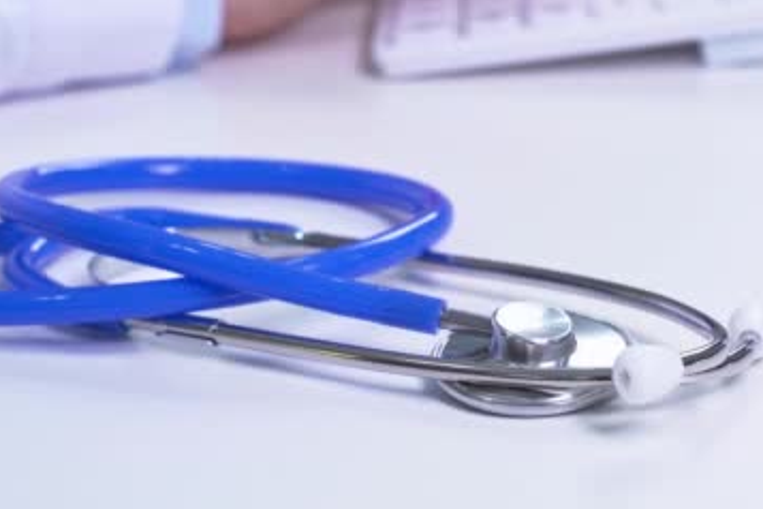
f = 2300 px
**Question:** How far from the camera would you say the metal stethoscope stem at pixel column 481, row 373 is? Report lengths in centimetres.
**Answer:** Around 53.3 cm.

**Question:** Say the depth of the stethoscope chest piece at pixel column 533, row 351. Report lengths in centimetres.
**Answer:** Around 54.7 cm.

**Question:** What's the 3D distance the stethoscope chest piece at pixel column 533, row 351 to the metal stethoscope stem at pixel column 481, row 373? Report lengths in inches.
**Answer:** Around 0.7 in.

